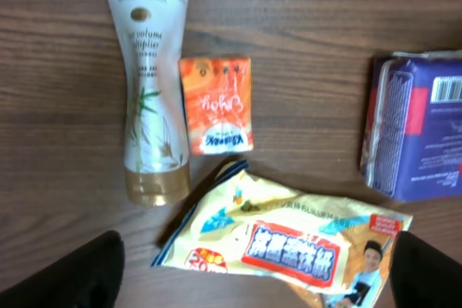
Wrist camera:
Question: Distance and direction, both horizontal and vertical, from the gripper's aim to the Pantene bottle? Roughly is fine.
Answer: 6 centimetres left; 1 centimetre up

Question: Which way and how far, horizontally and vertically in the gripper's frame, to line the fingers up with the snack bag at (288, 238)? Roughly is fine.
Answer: 3 centimetres right, 13 centimetres down

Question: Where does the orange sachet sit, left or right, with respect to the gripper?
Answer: left

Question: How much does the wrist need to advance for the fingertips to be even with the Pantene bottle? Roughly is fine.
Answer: about 11 centimetres

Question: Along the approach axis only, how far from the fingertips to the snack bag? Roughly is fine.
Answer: about 14 centimetres

